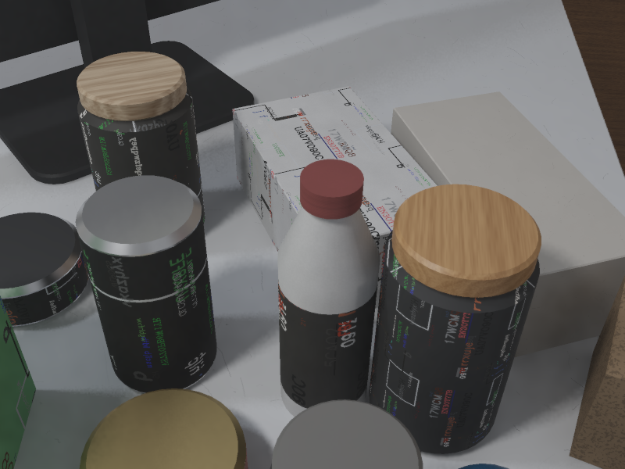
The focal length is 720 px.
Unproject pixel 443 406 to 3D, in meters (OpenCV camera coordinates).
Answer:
(0.068, 0.090, 0.375)

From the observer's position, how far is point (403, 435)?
291 mm

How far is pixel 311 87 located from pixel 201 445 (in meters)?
0.438

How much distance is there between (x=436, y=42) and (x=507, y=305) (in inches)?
21.07

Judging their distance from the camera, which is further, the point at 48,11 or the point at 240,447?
the point at 48,11

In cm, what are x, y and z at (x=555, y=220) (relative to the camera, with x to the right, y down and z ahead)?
(15.3, -0.9, 45.4)

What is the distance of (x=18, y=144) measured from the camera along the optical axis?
2.043 feet

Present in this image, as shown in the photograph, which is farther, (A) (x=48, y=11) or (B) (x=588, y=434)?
(A) (x=48, y=11)

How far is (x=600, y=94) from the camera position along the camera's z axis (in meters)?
1.921

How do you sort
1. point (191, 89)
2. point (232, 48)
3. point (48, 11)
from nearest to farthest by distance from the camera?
point (48, 11) < point (191, 89) < point (232, 48)

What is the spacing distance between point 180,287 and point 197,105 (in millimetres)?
329

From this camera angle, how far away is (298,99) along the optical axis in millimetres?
573

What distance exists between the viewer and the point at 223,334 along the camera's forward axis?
1.561 feet

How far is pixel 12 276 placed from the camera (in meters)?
0.465

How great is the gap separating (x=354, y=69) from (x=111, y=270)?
17.87 inches

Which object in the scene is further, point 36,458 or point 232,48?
point 232,48

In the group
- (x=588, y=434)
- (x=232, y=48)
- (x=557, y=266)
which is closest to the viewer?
(x=588, y=434)

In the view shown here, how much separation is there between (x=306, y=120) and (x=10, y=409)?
0.288 m

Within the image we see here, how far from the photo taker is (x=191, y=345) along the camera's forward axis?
41.9 centimetres

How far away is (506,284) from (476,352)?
0.043 metres

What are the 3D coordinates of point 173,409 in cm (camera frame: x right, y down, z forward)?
(-7.5, 9.4, 38.9)

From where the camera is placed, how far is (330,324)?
1.197ft

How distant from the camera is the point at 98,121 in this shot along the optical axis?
1.513 feet
